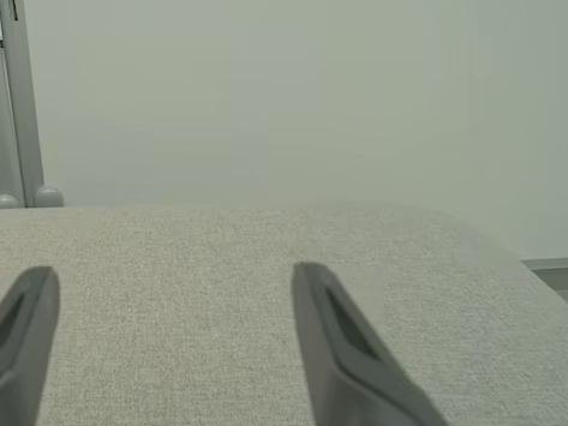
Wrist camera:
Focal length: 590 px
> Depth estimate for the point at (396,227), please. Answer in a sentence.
From the viewpoint of this photo, the point at (396,227) is 0.461 meters away.
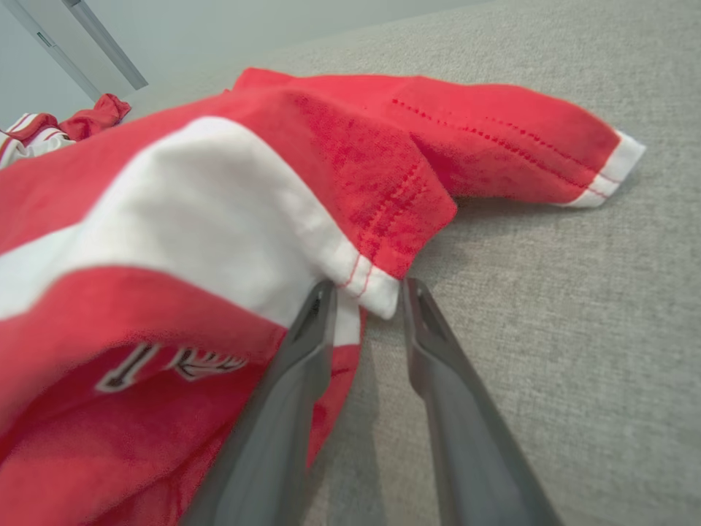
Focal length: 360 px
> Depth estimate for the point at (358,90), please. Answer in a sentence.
From the viewpoint of this photo, the point at (358,90) is 0.105 meters away.
